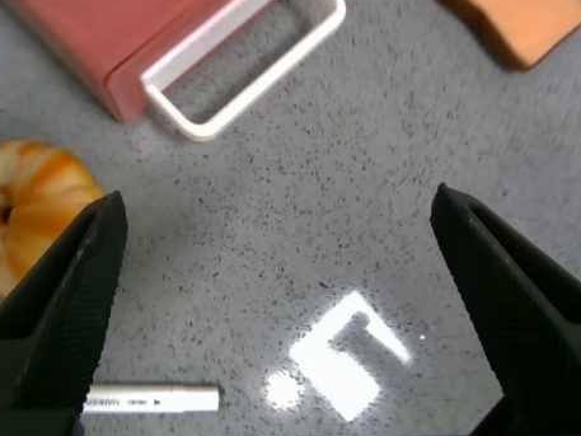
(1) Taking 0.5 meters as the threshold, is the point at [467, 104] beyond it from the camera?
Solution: no
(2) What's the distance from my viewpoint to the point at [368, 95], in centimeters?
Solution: About 33.6 centimeters from the camera.
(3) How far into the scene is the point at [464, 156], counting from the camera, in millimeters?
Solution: Estimated at 348 millimeters.
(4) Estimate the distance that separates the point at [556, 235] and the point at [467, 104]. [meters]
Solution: They're about 0.129 meters apart.
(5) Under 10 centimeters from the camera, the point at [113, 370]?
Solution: no
